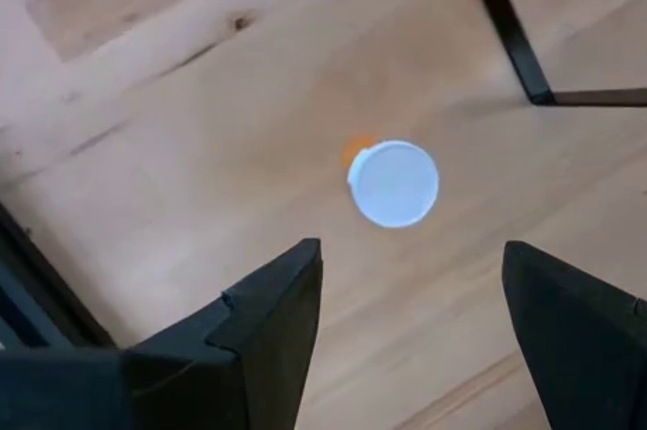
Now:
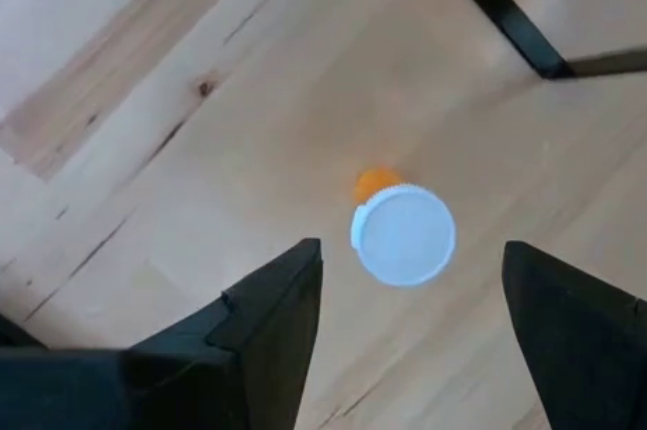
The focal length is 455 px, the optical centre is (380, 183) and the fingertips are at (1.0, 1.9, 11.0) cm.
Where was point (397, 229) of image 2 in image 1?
[390, 179]
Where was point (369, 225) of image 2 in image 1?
[367, 166]
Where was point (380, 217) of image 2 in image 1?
[377, 161]
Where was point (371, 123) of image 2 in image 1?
[375, 101]
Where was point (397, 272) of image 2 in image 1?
[384, 213]
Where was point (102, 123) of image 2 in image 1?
[136, 25]
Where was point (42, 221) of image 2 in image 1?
[50, 99]
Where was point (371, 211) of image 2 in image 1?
[371, 155]
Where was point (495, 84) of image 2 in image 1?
[490, 96]
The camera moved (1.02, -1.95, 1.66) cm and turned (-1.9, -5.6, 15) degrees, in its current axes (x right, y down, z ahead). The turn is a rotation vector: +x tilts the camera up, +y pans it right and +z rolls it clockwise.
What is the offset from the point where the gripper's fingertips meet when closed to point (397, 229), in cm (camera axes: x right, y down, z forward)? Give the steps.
Same point in image 1: (390, 179)
Lens distortion: small
Corrected for the turn = (390, 179) rotated by (1.9, 5.6, -15) degrees = (431, 156)
Parallax in y = 156 - 229 = -73 px
Pixels from centre = 156 - 183 = -27 px
Depth = (focal length · move down - pixels from centre · move ahead) / parallax = (455 · (-1.95) - (-27) · 1.66) / (-73) = (-887.25 - (-44.82)) / (-73) = -842.43 / (-73) = 11.5 cm
Right of the camera = (x - centre x) · depth / focal length = (397 - 380) · 11.5 / 455 = 0.4 cm
Down from the camera = (y - centre y) · depth / focal length = (229 - 183) · 11.5 / 455 = 1.2 cm
Offset = (right, down, depth) - fingertips = (0.4, 1.2, 11.5) - (1.0, 1.9, 11.0) = (-0.6, -0.7, 0.5) cm
Between the fingers? maybe
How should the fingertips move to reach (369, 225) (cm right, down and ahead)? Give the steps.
Same point in image 1: (367, 166)
Lens distortion: small
Corrected for the turn = (367, 166) rotated by (1.9, 5.6, -15) degrees = (405, 149)
Parallax in y = 149 - 225 = -76 px
Pixels from centre = 149 - 183 = -34 px
Depth = (focal length · move down - pixels from centre · move ahead) / parallax = (455 · (-1.95) - (-34) · 1.66) / (-76) = (-887.25 - (-56.44)) / (-76) = -830.81 / (-76) = 10.9 cm
Right of the camera = (x - centre x) · depth / focal length = (369 - 380) · 10.9 / 455 = -0.3 cm
Down from the camera = (y - centre y) · depth / focal length = (225 - 183) · 10.9 / 455 = 1.0 cm
Offset = (right, down, depth) - fingertips = (-0.3, 1.0, 10.9) - (1.0, 1.9, 11.0) = (-1.3, -0.9, -0.1) cm
Between the fingers? yes
